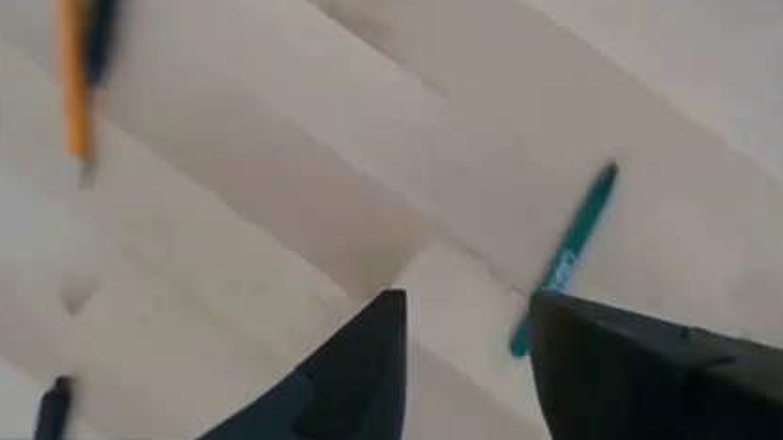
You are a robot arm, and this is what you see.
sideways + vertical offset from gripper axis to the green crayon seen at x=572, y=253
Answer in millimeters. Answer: 50 mm right and 45 mm down
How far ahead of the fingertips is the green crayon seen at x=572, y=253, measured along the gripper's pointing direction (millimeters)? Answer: 123 mm
